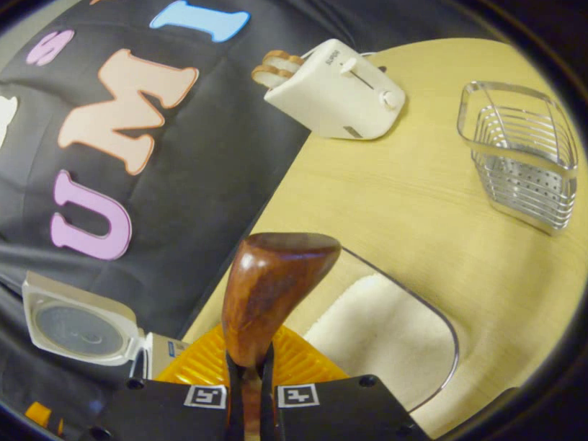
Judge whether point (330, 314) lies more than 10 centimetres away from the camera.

Yes.

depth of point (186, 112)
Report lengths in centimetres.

46.3

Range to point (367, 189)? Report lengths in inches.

12.9

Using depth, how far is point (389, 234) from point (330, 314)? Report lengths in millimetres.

129

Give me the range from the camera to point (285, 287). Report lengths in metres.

0.068

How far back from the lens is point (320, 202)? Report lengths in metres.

0.401

